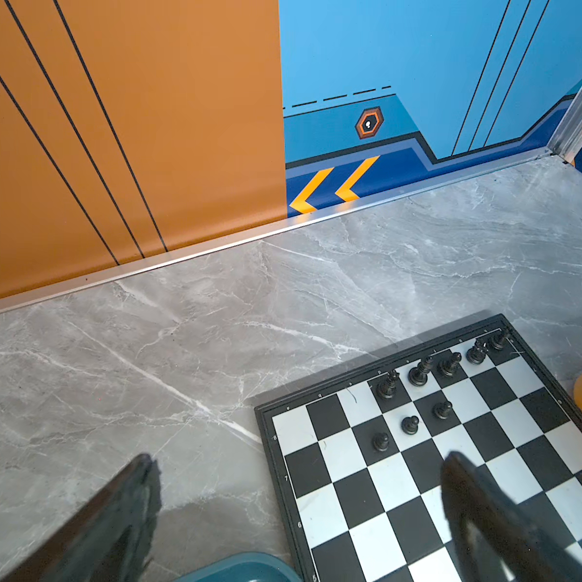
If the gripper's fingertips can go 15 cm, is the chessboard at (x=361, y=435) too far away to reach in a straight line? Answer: yes
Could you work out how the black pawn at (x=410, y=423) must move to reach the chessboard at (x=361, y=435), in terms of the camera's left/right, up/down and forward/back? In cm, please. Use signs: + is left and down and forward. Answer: [4.5, 1.5, 1.0]
